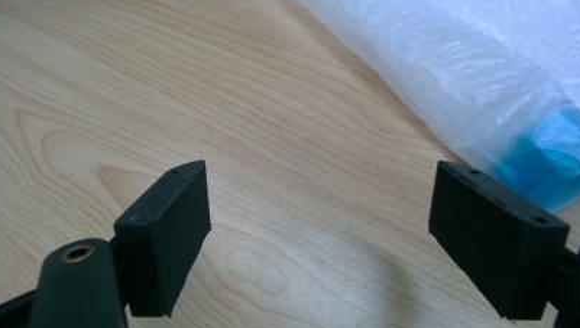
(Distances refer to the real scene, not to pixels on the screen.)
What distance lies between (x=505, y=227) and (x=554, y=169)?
7.4 centimetres

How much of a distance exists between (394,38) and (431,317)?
14.3 centimetres

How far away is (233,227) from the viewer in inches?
5.06

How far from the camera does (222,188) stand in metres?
0.140

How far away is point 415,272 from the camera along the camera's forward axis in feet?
0.387

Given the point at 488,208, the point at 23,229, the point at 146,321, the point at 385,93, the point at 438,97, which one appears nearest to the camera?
the point at 488,208

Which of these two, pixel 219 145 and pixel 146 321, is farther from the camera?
pixel 219 145

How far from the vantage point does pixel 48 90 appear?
0.182 metres

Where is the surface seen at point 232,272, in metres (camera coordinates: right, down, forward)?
(-0.021, 0.040, 0.117)

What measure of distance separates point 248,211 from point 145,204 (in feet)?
0.212

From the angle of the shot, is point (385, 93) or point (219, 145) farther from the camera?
point (385, 93)

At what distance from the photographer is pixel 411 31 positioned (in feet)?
0.582

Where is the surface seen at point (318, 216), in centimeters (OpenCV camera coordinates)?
(1.2, 2.2, 13.2)

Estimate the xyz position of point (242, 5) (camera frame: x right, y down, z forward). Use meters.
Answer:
(-0.038, -0.128, 0.251)

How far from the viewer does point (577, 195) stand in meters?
0.125

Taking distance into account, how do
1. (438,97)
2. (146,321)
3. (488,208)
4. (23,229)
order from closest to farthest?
(488,208) < (146,321) < (23,229) < (438,97)

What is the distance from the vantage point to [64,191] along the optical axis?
0.138 m

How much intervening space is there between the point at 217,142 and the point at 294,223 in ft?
0.192

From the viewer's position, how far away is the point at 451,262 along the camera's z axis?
0.395 ft

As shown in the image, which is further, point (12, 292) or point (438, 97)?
point (438, 97)

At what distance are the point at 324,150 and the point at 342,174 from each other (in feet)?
0.052

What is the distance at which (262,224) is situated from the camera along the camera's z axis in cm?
13.0

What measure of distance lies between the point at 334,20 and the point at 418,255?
0.157m
